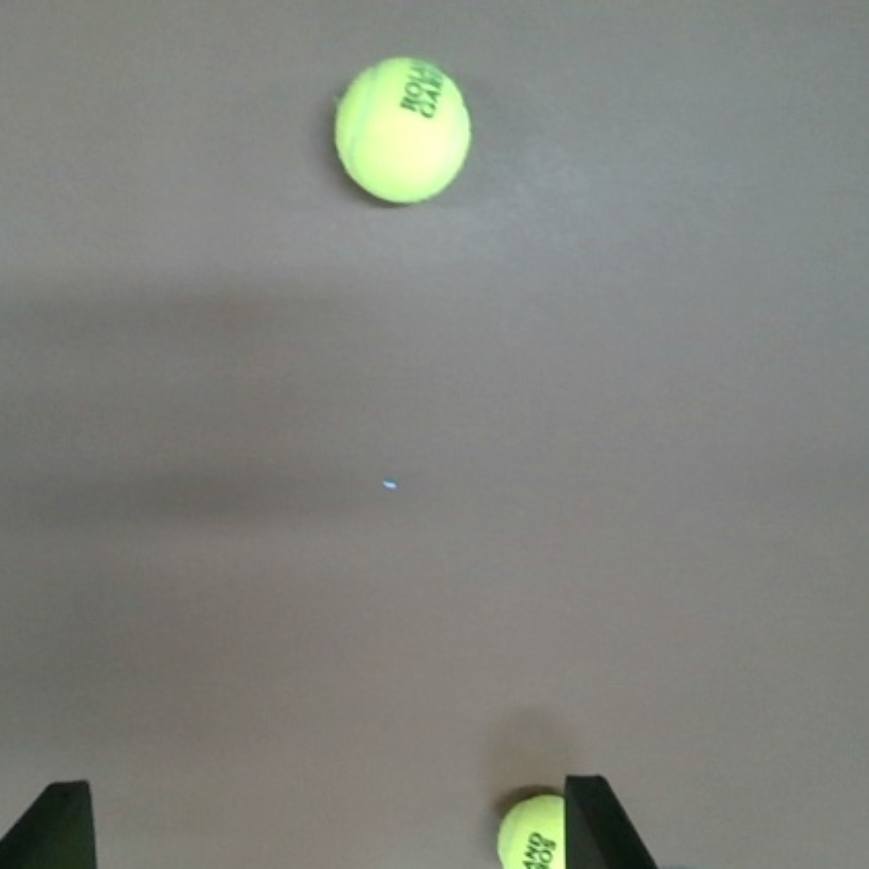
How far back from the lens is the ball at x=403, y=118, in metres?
Roughly 0.382 metres from the viewpoint.
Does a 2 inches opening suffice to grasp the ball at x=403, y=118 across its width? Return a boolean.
false
